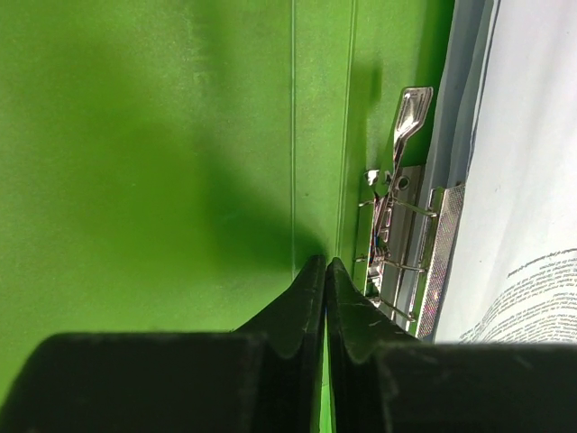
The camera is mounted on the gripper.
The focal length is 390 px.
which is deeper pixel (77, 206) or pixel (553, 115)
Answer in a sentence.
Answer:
Depth comparison of pixel (77, 206) and pixel (553, 115): the farther is pixel (553, 115).
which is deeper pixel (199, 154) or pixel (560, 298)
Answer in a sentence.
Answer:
Depth comparison of pixel (199, 154) and pixel (560, 298): the farther is pixel (560, 298).
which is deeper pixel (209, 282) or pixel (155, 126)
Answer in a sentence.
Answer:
Depth comparison of pixel (209, 282) and pixel (155, 126): the farther is pixel (209, 282).
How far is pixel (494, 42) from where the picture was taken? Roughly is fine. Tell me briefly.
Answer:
The picture puts pixel (494, 42) at a depth of 123 mm.
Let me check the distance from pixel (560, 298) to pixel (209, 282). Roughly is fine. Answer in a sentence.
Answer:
A string stretched from pixel (560, 298) to pixel (209, 282) would measure 224 mm.
